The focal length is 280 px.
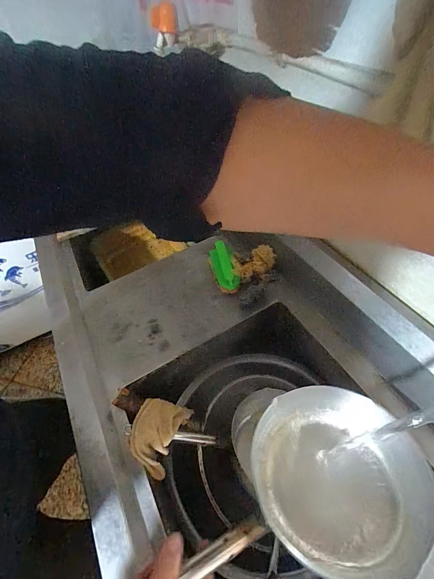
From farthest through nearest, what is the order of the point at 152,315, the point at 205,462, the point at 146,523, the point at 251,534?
the point at 152,315
the point at 205,462
the point at 146,523
the point at 251,534

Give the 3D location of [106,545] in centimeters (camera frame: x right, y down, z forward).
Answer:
(-16.5, 38.3, 41.8)

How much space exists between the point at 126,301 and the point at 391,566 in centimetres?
67.2

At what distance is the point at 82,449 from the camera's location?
0.50 metres

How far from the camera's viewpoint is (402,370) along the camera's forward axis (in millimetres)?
481

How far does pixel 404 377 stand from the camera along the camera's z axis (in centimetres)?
48.1

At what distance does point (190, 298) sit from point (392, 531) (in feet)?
1.78

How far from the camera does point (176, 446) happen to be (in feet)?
2.01

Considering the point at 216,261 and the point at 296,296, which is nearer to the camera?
the point at 296,296

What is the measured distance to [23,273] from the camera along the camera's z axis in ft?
4.07

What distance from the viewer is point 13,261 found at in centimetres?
117.8

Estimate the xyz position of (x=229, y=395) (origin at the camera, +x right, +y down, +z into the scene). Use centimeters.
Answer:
(3.0, 24.9, 65.5)

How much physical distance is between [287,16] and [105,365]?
77.3 centimetres

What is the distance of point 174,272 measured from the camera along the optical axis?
30.34 inches

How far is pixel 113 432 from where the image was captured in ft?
1.73

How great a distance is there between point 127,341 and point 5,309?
103.0 centimetres

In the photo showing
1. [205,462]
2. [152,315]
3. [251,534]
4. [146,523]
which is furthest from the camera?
[152,315]

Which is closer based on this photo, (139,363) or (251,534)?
(251,534)

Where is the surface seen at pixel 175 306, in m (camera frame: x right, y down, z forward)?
(-0.103, 0.043, 0.701)

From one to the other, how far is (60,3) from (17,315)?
5.130 feet

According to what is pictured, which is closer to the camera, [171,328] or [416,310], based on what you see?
[416,310]

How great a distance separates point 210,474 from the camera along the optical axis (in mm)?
586

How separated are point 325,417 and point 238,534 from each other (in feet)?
0.80
